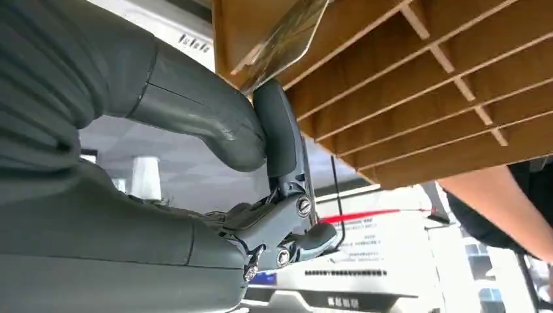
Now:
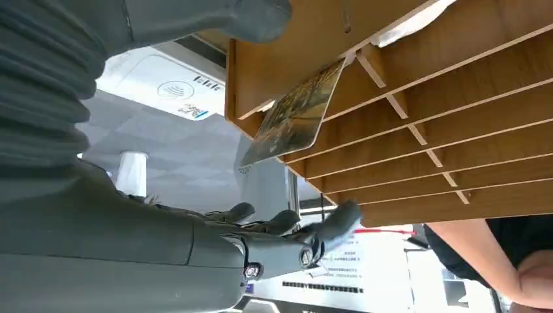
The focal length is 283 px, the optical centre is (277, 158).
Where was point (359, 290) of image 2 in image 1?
[383, 273]
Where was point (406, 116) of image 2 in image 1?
[427, 34]
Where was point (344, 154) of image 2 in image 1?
[356, 103]
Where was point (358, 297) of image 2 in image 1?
[382, 280]
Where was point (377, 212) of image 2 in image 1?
[398, 172]
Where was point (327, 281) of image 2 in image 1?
[350, 266]
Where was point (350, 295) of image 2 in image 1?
[374, 278]
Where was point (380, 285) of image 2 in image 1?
[404, 266]
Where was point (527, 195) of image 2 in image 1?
out of view
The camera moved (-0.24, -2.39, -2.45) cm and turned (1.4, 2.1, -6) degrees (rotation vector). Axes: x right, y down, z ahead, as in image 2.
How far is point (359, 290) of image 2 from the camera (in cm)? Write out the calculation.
Match in image 1: (383, 273)
Lens distortion: small
Corrected for the turn = (383, 273) rotated by (-1.4, -2.1, 6) degrees = (360, 290)
Parallax in x = 360 - 359 = 1 px, too small to triangulate
Depth: about 450.7 cm
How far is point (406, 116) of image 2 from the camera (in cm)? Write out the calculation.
Match in image 1: (427, 34)
Lens distortion: small
Corrected for the turn = (427, 34) rotated by (-1.4, -2.1, 6) degrees = (424, 60)
Parallax in y = 60 - 116 = -56 px
Pixels from centre = 60 - 158 = -98 px
Depth = (focal length * move down - pixels from centre * move ahead) / parallax = (283 * (-2.39) - (-98) * (-2.45)) / (-56) = (-676.37 - 240.1) / (-56) = -916.47 / (-56) = 16.4 cm
